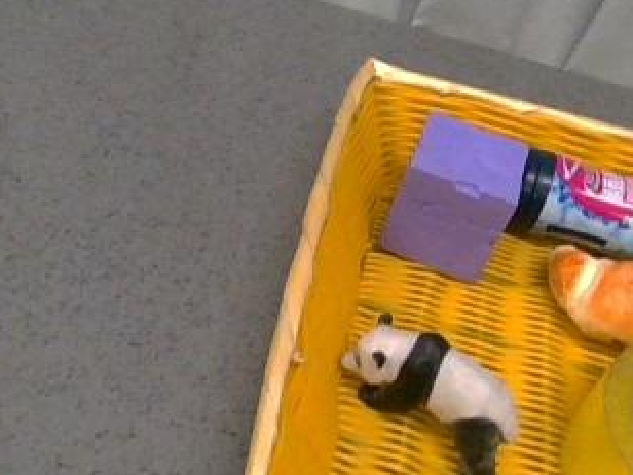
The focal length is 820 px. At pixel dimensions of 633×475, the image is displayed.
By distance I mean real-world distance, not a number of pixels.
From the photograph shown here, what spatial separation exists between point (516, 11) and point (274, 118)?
0.228m

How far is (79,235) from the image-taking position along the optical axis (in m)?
0.440

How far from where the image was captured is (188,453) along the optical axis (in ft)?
1.183

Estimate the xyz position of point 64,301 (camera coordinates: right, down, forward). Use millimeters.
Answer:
(-128, 32, 406)

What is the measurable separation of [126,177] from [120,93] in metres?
0.084

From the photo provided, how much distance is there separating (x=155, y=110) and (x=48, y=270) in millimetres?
156

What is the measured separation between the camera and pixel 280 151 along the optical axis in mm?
530

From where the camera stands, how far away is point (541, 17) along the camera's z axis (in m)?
0.659

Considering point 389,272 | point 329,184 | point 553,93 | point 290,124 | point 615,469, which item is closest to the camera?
point 615,469

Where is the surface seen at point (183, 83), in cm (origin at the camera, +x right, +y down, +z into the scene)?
(-9.1, -10.4, 56.1)

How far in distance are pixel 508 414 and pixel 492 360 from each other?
0.239ft

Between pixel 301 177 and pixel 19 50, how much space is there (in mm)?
217

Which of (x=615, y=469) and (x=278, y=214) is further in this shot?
(x=278, y=214)

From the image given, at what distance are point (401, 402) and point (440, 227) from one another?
110 millimetres

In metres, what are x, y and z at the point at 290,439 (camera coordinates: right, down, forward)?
(-0.010, 0.077, 0.310)

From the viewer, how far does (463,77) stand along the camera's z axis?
639mm

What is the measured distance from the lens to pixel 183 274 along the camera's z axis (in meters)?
0.436

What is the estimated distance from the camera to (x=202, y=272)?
44.0 cm

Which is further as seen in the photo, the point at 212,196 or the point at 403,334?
the point at 212,196

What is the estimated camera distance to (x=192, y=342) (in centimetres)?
40.4

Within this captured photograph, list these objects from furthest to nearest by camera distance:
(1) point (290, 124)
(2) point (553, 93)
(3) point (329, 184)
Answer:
(2) point (553, 93) → (1) point (290, 124) → (3) point (329, 184)

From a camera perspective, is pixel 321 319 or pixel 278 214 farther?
pixel 278 214

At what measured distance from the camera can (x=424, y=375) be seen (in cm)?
36.6
